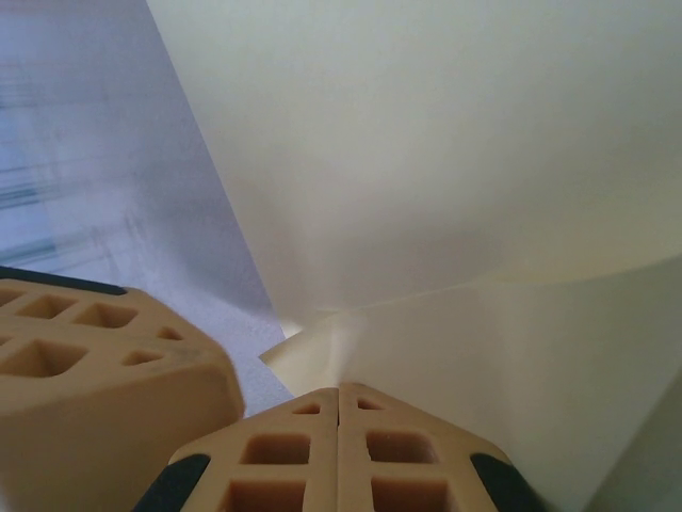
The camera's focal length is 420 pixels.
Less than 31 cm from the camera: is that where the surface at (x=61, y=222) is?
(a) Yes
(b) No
(b)
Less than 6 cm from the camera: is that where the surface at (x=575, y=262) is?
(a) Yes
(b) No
(a)
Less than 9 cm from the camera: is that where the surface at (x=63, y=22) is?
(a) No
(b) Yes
(a)
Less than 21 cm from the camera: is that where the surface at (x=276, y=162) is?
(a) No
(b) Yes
(b)
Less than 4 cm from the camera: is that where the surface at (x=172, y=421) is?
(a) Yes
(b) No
(b)
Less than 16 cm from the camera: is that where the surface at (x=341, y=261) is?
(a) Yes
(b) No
(a)
